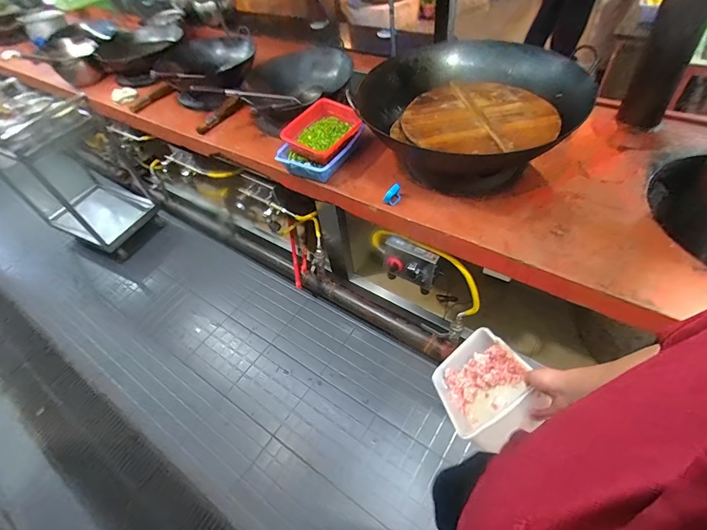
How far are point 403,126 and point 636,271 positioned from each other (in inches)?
29.22

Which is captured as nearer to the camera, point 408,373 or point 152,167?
point 408,373

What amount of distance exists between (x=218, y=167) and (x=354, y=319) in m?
0.96

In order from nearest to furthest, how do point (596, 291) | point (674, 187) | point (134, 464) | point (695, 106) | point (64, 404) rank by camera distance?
point (596, 291) < point (674, 187) < point (134, 464) < point (64, 404) < point (695, 106)

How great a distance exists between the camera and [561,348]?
1.44 metres

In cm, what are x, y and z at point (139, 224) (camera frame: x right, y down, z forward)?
(-131.8, -24.8, 229.6)

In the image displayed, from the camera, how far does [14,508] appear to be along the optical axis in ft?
4.62

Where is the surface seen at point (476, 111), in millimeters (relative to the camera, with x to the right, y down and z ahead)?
(384, -479, 1161)

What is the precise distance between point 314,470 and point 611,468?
4.445 feet

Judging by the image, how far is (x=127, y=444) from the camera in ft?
5.03

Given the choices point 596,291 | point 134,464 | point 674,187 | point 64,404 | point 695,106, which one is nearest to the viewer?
point 596,291

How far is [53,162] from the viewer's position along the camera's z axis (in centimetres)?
222.4

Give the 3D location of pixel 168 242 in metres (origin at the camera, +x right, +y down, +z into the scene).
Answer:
(-1.160, -0.144, 2.339)

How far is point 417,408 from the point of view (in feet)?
4.93

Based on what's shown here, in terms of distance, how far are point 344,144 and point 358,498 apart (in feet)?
4.21

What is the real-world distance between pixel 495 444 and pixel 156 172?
231.4 centimetres

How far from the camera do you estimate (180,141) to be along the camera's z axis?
176.3 cm

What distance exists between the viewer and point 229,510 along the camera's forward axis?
1336 mm

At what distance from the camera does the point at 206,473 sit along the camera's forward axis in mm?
1418

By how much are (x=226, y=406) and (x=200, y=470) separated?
24.9 centimetres

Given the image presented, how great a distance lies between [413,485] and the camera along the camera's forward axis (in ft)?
4.43

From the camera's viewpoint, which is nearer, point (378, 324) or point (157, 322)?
point (378, 324)

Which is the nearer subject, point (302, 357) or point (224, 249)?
point (302, 357)
